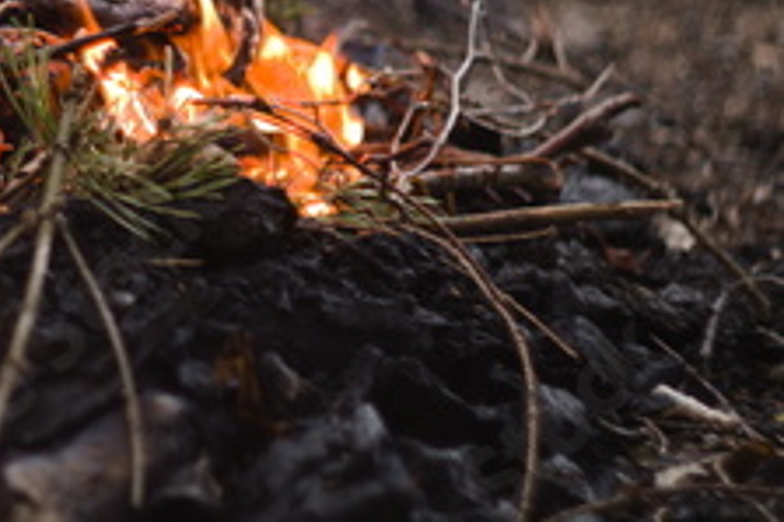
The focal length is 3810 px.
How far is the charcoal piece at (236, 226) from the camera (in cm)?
100.3
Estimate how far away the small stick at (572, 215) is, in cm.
104.9
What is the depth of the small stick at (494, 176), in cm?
107.5
